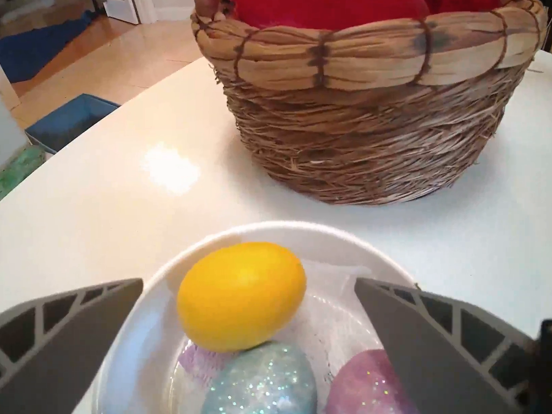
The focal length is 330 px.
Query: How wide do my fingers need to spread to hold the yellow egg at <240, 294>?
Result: 51 millimeters
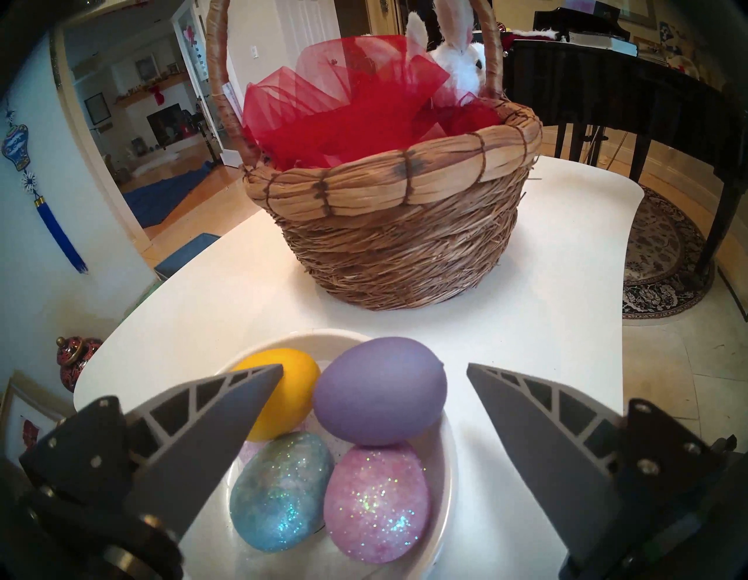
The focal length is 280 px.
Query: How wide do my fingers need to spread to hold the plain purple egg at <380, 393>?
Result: 52 millimeters
